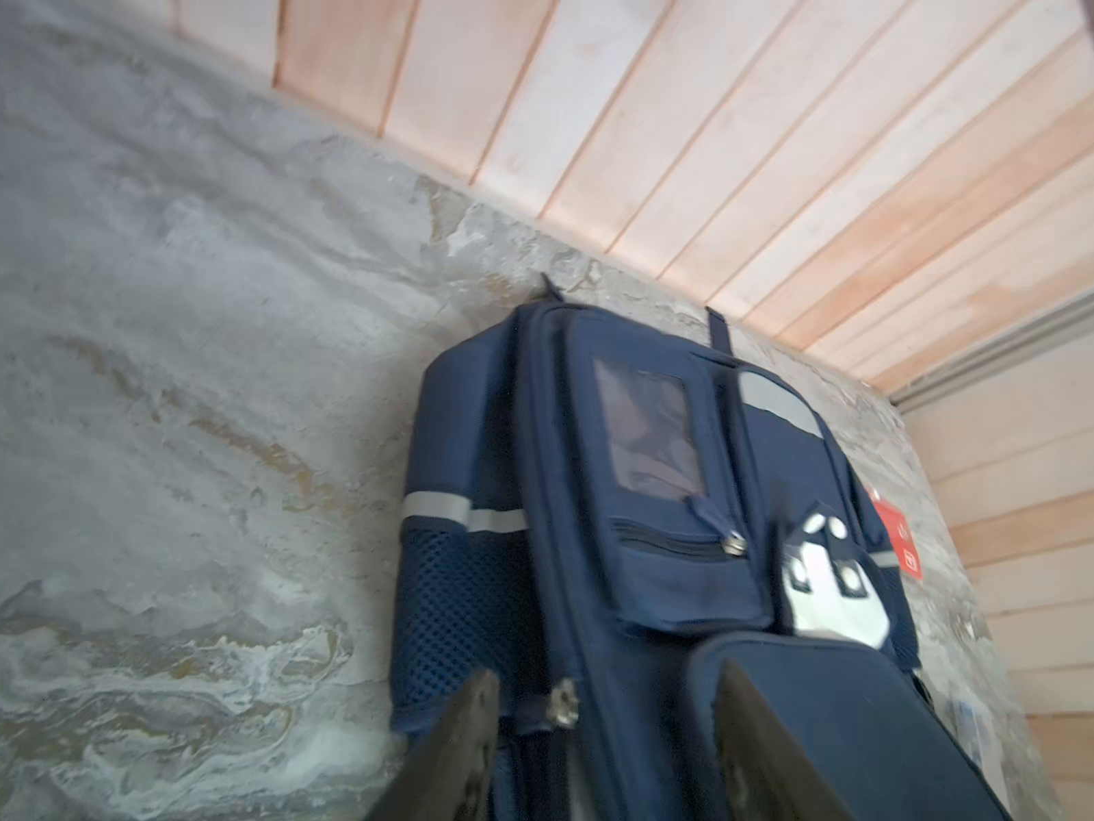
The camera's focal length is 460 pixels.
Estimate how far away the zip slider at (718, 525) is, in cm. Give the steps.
True size ≈ 4.3 cm
Edges: (695, 496), (742, 555)
Size in the image = √((742 - 695)² + (555 - 496)²) = 75 px
Depth = focal length · true size / size in the image = 460 · 4.3 / 75 = 26.4 cm
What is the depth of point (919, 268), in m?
0.555
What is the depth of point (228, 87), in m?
0.268
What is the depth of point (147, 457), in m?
0.181
